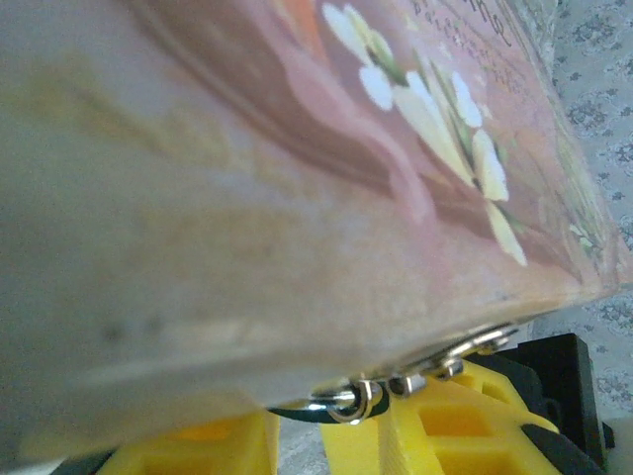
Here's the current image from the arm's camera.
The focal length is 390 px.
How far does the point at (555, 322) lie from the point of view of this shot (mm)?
621 mm
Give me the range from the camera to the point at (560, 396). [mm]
136 mm
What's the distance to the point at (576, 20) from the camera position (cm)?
55.6 cm
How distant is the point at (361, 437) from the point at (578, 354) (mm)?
88 mm
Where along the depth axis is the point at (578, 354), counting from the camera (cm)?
13.9 cm
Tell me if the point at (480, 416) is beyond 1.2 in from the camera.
yes
